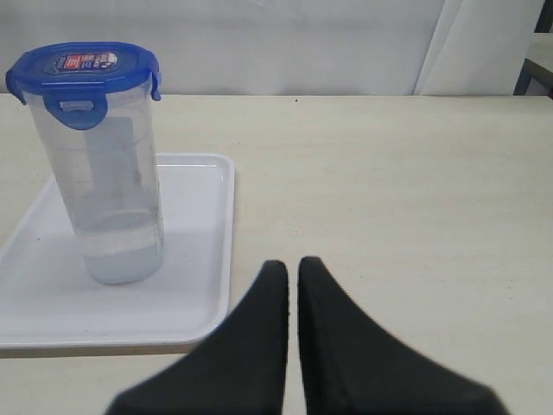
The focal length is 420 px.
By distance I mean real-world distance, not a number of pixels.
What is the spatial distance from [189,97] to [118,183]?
427mm

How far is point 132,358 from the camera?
307 millimetres

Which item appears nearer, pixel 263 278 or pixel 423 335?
pixel 263 278

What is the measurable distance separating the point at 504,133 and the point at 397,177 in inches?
9.39

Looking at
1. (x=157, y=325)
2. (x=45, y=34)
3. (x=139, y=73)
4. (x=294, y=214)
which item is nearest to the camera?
(x=139, y=73)

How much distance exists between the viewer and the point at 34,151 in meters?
0.54

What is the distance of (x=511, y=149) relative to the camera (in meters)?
0.61

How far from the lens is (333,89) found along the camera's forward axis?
73.1cm

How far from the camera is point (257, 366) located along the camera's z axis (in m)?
0.06

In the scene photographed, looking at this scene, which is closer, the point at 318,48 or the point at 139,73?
the point at 139,73

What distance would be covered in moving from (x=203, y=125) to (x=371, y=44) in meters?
0.30

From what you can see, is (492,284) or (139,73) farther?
(492,284)

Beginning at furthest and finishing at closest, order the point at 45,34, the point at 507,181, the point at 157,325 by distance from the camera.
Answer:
the point at 45,34
the point at 507,181
the point at 157,325

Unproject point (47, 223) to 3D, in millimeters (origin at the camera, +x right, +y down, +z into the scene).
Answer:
(-226, 32, 425)

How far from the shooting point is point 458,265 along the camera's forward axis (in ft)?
1.33

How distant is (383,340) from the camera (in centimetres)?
7.4

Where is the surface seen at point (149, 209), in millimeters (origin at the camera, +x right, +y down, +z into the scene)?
(-101, 15, 342)

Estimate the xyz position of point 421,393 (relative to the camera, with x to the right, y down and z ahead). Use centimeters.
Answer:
(1.8, 2.5, 5.4)

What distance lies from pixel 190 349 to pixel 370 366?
280 mm

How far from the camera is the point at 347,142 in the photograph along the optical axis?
1.985 ft

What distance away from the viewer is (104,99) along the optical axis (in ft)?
0.86

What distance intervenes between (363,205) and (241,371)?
16.87 inches

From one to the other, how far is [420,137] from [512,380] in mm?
389
